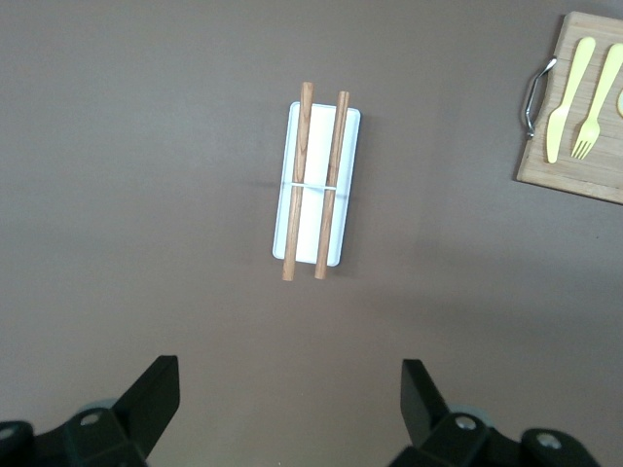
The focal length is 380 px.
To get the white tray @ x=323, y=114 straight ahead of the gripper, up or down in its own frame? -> up
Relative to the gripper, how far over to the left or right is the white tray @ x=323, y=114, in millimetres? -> 23 millimetres right
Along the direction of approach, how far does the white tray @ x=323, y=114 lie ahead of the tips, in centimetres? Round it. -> approximately 40 centimetres
